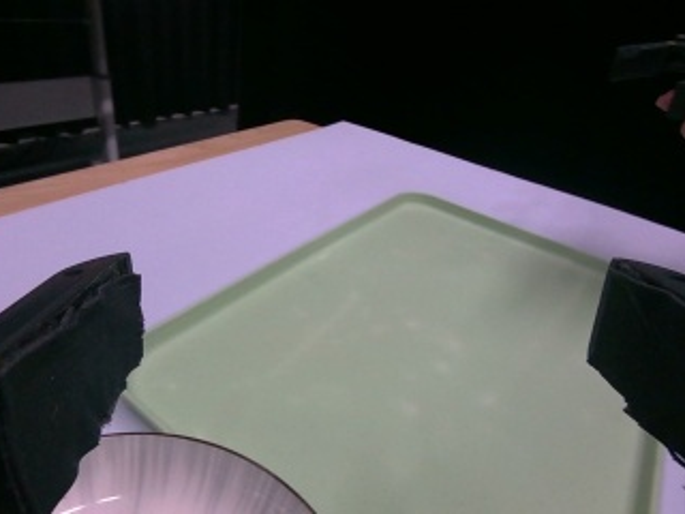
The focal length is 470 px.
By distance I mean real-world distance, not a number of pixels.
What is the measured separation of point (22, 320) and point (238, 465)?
154mm

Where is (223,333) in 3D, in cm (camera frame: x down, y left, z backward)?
(4.9, 7.7, -29.7)

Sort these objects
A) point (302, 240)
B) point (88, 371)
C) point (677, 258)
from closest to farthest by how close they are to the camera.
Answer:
point (88, 371) → point (302, 240) → point (677, 258)

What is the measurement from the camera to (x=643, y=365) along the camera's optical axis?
3.07 inches

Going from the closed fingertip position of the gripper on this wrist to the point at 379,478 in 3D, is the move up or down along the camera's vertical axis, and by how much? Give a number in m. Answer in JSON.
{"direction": "down", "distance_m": 0.102}

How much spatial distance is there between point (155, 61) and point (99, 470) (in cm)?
234.0

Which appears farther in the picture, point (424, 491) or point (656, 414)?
point (424, 491)

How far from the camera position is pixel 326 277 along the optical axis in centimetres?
36.8

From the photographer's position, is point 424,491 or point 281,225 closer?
point 424,491

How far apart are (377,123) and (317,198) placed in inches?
25.43

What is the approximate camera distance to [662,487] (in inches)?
9.68

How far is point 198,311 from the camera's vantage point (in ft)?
0.984

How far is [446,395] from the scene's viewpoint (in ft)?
0.929

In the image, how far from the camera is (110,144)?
1723mm

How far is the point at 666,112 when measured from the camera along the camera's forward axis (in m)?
0.325

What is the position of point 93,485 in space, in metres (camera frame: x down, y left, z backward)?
(0.095, 0.104, -0.187)

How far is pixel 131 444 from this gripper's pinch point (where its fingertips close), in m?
0.143

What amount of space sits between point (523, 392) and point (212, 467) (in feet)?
0.642

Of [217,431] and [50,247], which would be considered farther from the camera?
[50,247]

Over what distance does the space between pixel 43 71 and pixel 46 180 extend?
158.0 centimetres

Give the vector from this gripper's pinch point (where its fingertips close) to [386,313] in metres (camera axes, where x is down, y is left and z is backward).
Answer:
(0.034, -0.027, -0.228)

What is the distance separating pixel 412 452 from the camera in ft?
0.802

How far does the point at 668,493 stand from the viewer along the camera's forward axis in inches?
9.78

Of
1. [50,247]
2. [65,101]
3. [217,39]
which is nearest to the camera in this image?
[50,247]

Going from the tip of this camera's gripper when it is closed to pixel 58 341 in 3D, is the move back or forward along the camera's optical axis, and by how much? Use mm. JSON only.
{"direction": "back", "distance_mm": 52}

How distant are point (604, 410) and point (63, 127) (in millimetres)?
2316

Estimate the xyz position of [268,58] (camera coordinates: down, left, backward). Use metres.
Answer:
(-0.543, 0.204, -1.264)
